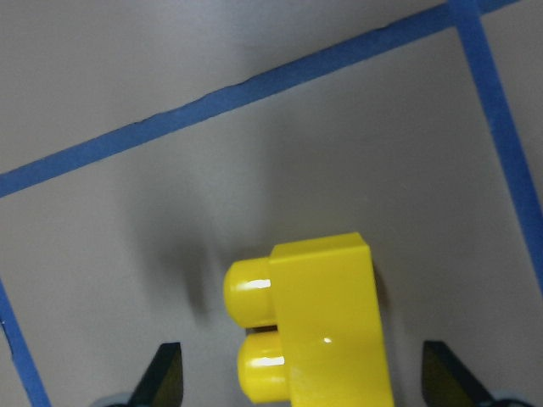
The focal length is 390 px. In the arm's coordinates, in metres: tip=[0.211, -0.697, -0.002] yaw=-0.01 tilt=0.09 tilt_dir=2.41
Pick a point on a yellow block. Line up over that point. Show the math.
Yellow block: pixel (327, 326)
Spot straight below the gripper: (304, 346)
Offset right in the picture ≈ 0.008 m
Offset up in the picture ≈ 0.019 m
Picture right, in the arm's axes = (cos(yaw), sin(yaw)) = (cos(-0.01), sin(-0.01)) = (1.000, -0.010)
Picture up, in the arm's axes = (-sin(yaw), cos(yaw)) = (0.010, 1.000)
Move = offset right × picture right + offset up × picture up = 0.008 × (1.000, -0.010) + 0.019 × (0.010, 1.000) = (0.008, 0.019) m
Goal = tip + move = (0.211, -0.697) + (0.008, 0.019) = (0.219, -0.678) m
Length of the move = √(0.008² + 0.019²) = 0.021 m
Already lined up (within 0.02 m)? 0.021 ≥ 0.02, so no
